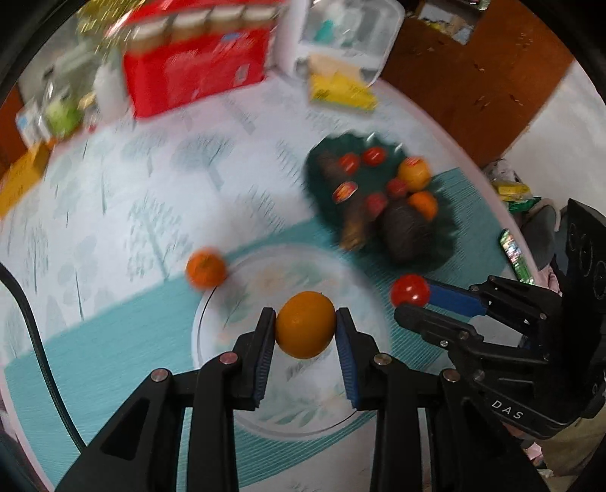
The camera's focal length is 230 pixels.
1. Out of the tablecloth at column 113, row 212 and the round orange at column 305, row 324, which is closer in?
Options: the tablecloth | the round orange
the round orange
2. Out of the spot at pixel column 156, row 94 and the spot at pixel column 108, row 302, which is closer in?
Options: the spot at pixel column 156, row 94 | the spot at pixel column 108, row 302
the spot at pixel column 108, row 302
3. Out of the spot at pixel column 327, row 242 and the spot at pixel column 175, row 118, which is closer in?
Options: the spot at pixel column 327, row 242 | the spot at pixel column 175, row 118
the spot at pixel column 327, row 242
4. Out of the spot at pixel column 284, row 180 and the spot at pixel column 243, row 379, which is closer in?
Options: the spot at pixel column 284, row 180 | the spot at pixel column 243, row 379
the spot at pixel column 243, row 379
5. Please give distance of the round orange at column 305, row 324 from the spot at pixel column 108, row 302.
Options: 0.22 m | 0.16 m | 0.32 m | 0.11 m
0.22 m
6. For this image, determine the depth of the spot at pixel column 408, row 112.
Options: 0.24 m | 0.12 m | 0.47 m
0.47 m
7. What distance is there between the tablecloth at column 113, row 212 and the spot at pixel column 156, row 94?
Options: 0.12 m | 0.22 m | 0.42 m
0.22 m
